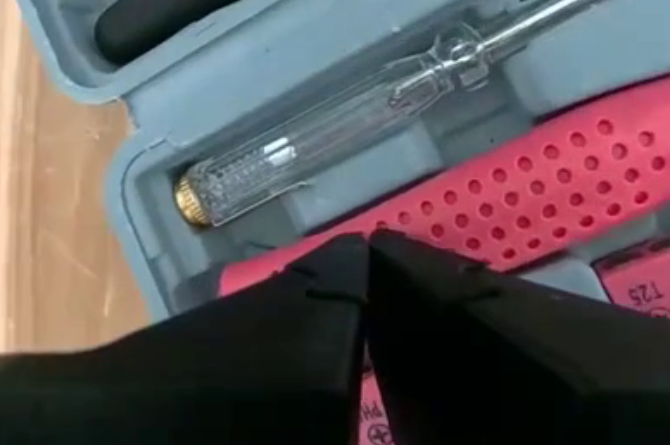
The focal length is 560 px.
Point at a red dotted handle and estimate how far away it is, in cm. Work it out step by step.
Location: (591, 183)
Endpoints: (474, 159), (522, 265)
Size in pixels = sqrt((522 - 474)^2 + (265 - 159)^2) = 116 px
Physical size: about 1.8 cm
Distance = focal length * physical size / size in pixels = 560 * 1.8 / 116 = 8.7 cm
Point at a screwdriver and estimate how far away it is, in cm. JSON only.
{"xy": [249, 175], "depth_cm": 9.9}
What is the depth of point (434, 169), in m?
0.09
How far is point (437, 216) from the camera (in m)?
0.09
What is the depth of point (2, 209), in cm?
11.8
